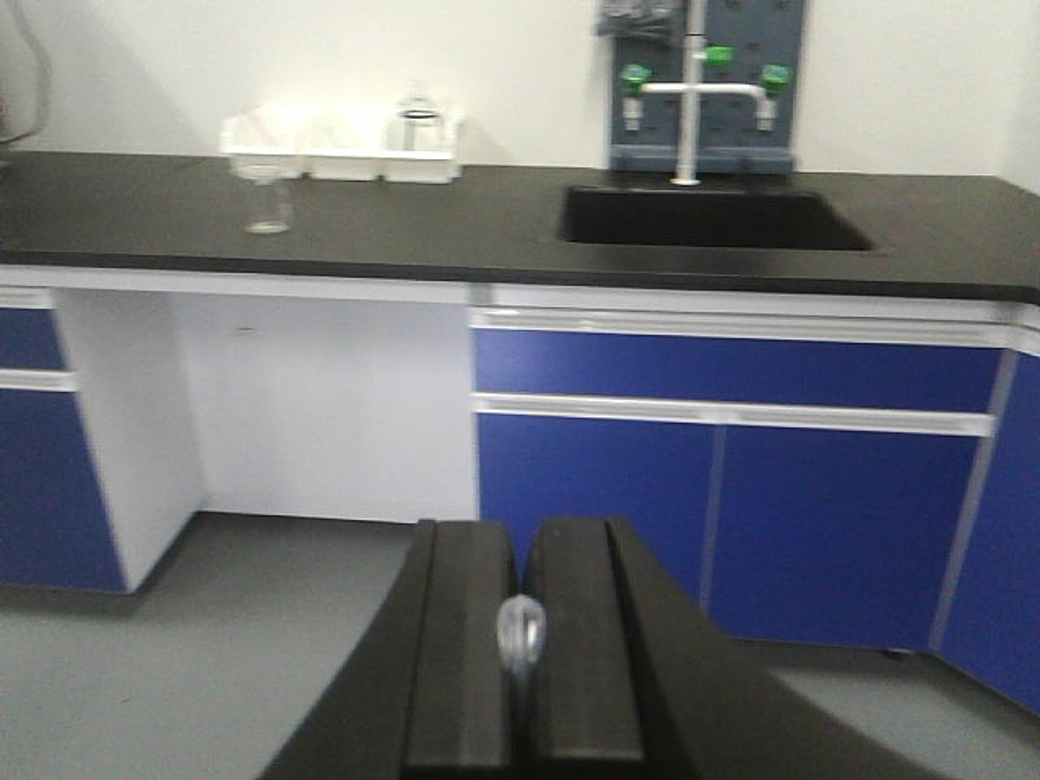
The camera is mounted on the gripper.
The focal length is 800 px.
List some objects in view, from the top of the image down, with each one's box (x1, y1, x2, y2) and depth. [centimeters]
1. white lab faucet: [639, 0, 777, 185], 155.5 cm
2. clear glass: [390, 81, 444, 151], 164.5 cm
3. white plastic tray: [219, 106, 307, 179], 176.3 cm
4. white plastic tray: [304, 107, 385, 180], 181.4 cm
5. white plastic tray: [384, 114, 465, 184], 160.1 cm
6. clear glass: [237, 164, 292, 234], 126.8 cm
7. black sink: [562, 187, 873, 250], 160.3 cm
8. blue cabinet: [939, 356, 1040, 712], 124.9 cm
9. blue cabinet: [0, 390, 125, 590], 145.3 cm
10. blue cabinet: [478, 414, 713, 598], 129.7 cm
11. blue cabinet: [708, 427, 977, 650], 128.7 cm

